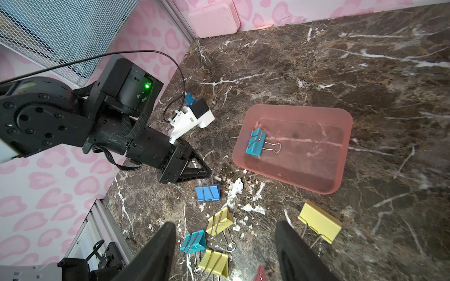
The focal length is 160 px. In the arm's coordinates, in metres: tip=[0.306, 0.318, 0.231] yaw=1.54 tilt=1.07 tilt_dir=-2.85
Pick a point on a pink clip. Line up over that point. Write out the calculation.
Pink clip: at (260, 271)
Spot straight below the gripper: (289, 235)
Offset right in the image ≈ -0.049 m
Offset up in the image ≈ -0.046 m
Image right, in the arm's axes = (cos(yaw), sin(yaw)) = (cos(1.54), sin(1.54)) = (0.031, 1.000)
Image up, in the arm's axes = (-sin(yaw), cos(yaw)) = (-1.000, 0.031)
Move = offset right * image right + offset up * image up = -0.049 * (0.031, 1.000) + (-0.046) * (-1.000, 0.031) = (0.044, -0.050) m
Goal = tip + move = (0.306, 0.318) + (0.044, -0.050) = (0.350, 0.268) m
Distance to move = sqrt(0.044^2 + (-0.050)^2) = 0.067 m
Lined up to begin with (within 0.02 m)? 0.067 >= 0.02, so no
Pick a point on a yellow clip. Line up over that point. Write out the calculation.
Yellow clip: at (327, 226)
Spot straight below the gripper: (289, 235)
Offset right in the image ≈ 0.056 m
Offset up in the image ≈ 0.010 m
Image right, in the arm's axes = (cos(yaw), sin(yaw)) = (cos(1.54), sin(1.54)) = (0.031, 1.000)
Image up, in the arm's axes = (-sin(yaw), cos(yaw)) = (-1.000, 0.031)
Move = offset right * image right + offset up * image up = 0.056 * (0.031, 1.000) + 0.010 * (-1.000, 0.031) = (-0.008, 0.056) m
Goal = tip + move = (0.306, 0.318) + (-0.008, 0.056) = (0.298, 0.374) m
Distance to move = sqrt((-0.008)^2 + 0.056^2) = 0.057 m
Lined up to begin with (within 0.02 m)? 0.057 >= 0.02, so no
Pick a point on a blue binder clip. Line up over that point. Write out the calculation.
Blue binder clip: at (256, 142)
Spot straight below the gripper: (289, 235)
Offset right in the image ≈ -0.031 m
Offset up in the image ≈ 0.160 m
Image right, in the arm's axes = (cos(yaw), sin(yaw)) = (cos(1.54), sin(1.54)) = (0.031, 1.000)
Image up, in the arm's axes = (-sin(yaw), cos(yaw)) = (-1.000, 0.031)
Move = offset right * image right + offset up * image up = -0.031 * (0.031, 1.000) + 0.160 * (-1.000, 0.031) = (-0.161, -0.026) m
Goal = tip + move = (0.306, 0.318) + (-0.161, -0.026) = (0.145, 0.292) m
Distance to move = sqrt((-0.161)^2 + (-0.026)^2) = 0.163 m
Lined up to begin with (within 0.02 m)? 0.163 >= 0.02, so no
